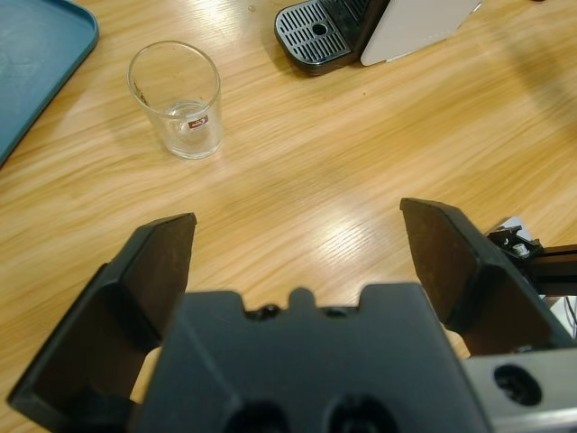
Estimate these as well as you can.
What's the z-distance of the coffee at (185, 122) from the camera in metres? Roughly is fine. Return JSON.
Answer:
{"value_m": 0.23}
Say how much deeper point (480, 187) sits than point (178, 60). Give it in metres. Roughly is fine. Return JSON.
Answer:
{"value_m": 0.12}
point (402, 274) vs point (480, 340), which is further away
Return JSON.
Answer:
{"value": "point (402, 274)"}
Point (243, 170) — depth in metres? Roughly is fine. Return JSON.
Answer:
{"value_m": 0.31}
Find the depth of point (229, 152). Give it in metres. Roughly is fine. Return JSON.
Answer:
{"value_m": 0.31}
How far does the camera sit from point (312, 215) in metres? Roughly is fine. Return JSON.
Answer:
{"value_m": 0.31}
